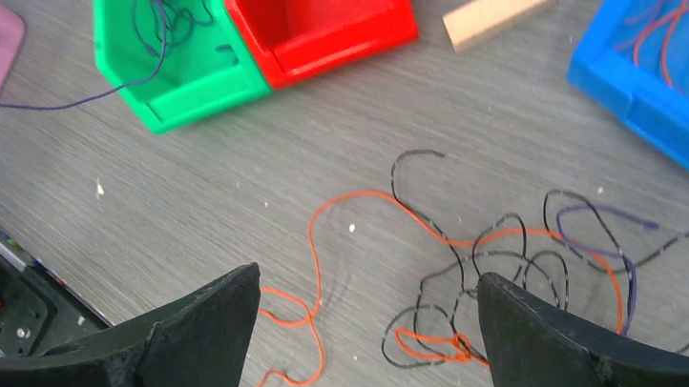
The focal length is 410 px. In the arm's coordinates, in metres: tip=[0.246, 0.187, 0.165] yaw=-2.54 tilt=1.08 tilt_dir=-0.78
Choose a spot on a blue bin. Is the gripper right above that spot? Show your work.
Blue bin: pixel (679, 116)
Going straight down, the gripper lands at: (441, 287)
Offset right in the image ≈ 0.135 m
Offset up in the image ≈ 0.084 m
Image right, in the arm's axes = (cos(yaw), sin(yaw)) = (cos(-2.54), sin(-2.54)) = (-0.824, -0.566)
Image up, in the arm's axes = (-sin(yaw), cos(yaw)) = (0.566, -0.824)
Move = offset right · image right + offset up · image up = 0.135 · (-0.824, -0.566) + 0.084 · (0.566, -0.824) = (-0.064, -0.146) m
New position = tip + move = (0.246, 0.187) + (-0.064, -0.146) = (0.182, 0.041) m
Distance to move = √((-0.064)² + (-0.146)²) = 0.159 m
Lined up (within 0.02 m)? 0.159 ≥ 0.02, so no
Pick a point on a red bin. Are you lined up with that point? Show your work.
Red bin: pixel (311, 43)
Going straight down, the gripper lands at: (441, 287)
Offset right in the image ≈ -0.081 m
Offset up in the image ≈ 0.176 m
Image right, in the arm's axes = (cos(yaw), sin(yaw)) = (cos(-2.54), sin(-2.54)) = (-0.824, -0.566)
Image up, in the arm's axes = (-sin(yaw), cos(yaw)) = (0.566, -0.824)
Move = offset right · image right + offset up · image up = -0.081 · (-0.824, -0.566) + 0.176 · (0.566, -0.824) = (0.166, -0.099) m
New position = tip + move = (0.246, 0.187) + (0.166, -0.099) = (0.412, 0.088) m
Distance to move = √(0.166² + (-0.099)²) = 0.193 m
Lined up (within 0.02 m)? 0.193 ≥ 0.02, so no
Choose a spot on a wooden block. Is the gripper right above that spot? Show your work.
Wooden block: pixel (489, 21)
Going straight down, the gripper lands at: (441, 287)
Offset right in the image ≈ 0.042 m
Offset up in the image ≈ 0.185 m
Image right, in the arm's axes = (cos(yaw), sin(yaw)) = (cos(-2.54), sin(-2.54)) = (-0.824, -0.566)
Image up, in the arm's axes = (-sin(yaw), cos(yaw)) = (0.566, -0.824)
Move = offset right · image right + offset up · image up = 0.042 · (-0.824, -0.566) + 0.185 · (0.566, -0.824) = (0.070, -0.176) m
New position = tip + move = (0.246, 0.187) + (0.070, -0.176) = (0.316, 0.011) m
Distance to move = √(0.070² + (-0.176)²) = 0.189 m
Lined up (within 0.02 m)? 0.189 ≥ 0.02, so no
